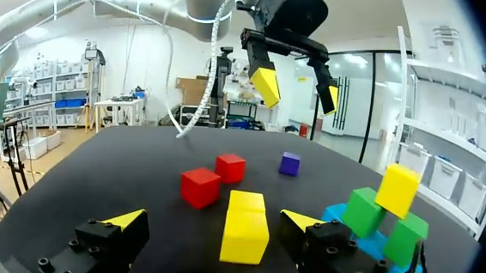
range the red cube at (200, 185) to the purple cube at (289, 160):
17.3 centimeters
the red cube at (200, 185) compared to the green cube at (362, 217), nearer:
the green cube
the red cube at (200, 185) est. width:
4.0 centimeters
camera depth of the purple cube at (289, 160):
28.2 centimeters
